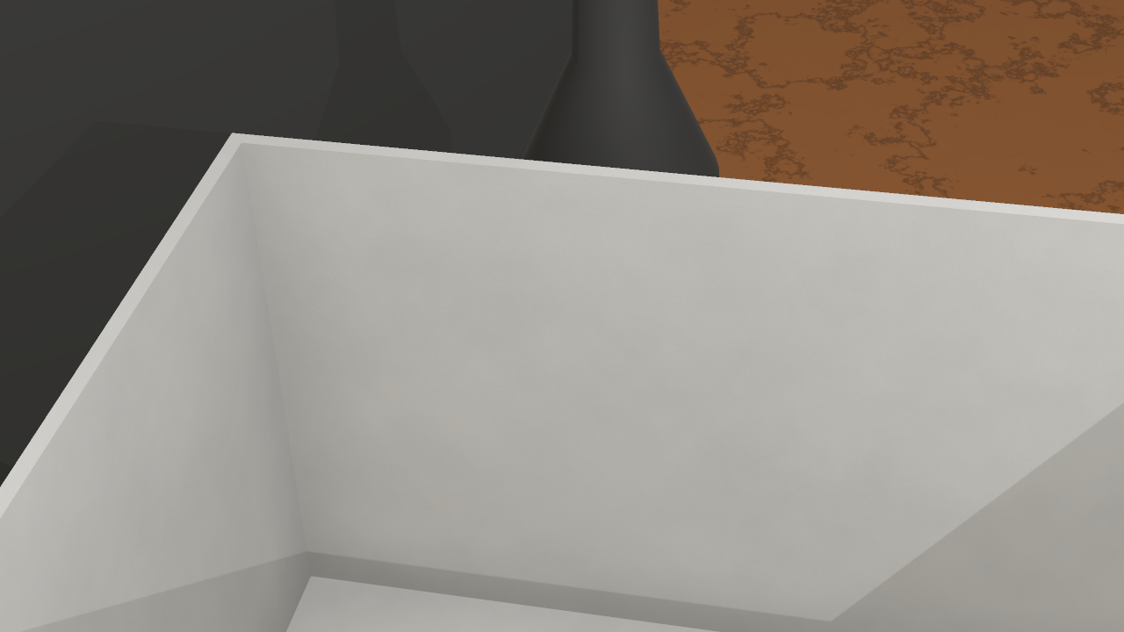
Comparing the spot at column 132, row 587 and the spot at column 681, row 622, the smaller distance from the camera belongs to the spot at column 132, row 587.
Of the spot at column 545, row 253 and the spot at column 878, row 175, the one sitting further away is the spot at column 878, row 175.
The 3D distance between the spot at column 681, row 622 and the spot at column 545, row 253 comes to 7.3 inches.
The depth at the spot at column 777, row 525 is 28.9 inches.
The depth of the spot at column 401, row 126 exceeds that of the spot at column 219, row 314 by 18.5 inches.
